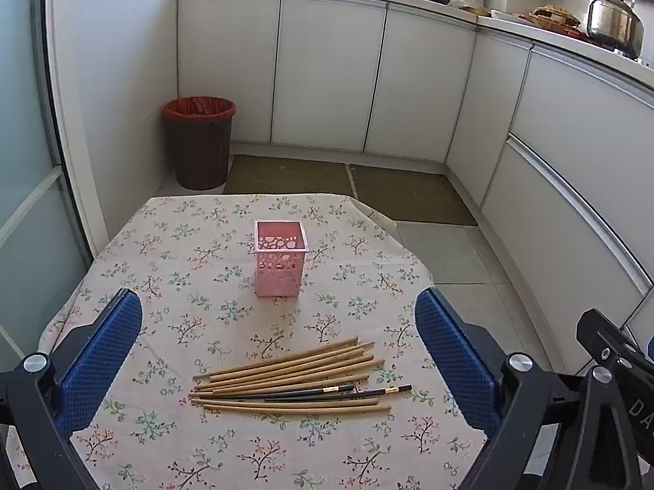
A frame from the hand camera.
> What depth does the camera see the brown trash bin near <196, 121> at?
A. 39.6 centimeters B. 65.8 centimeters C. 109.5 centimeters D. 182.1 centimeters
C
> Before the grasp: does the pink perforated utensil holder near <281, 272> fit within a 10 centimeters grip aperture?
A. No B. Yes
B
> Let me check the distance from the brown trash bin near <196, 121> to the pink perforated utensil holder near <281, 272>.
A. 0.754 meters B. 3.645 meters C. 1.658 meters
A
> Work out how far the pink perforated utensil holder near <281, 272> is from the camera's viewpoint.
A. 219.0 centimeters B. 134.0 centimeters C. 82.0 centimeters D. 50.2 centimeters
D
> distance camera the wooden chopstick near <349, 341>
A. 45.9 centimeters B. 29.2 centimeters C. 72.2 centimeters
A
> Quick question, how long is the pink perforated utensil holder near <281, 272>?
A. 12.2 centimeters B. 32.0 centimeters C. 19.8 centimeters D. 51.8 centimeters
A
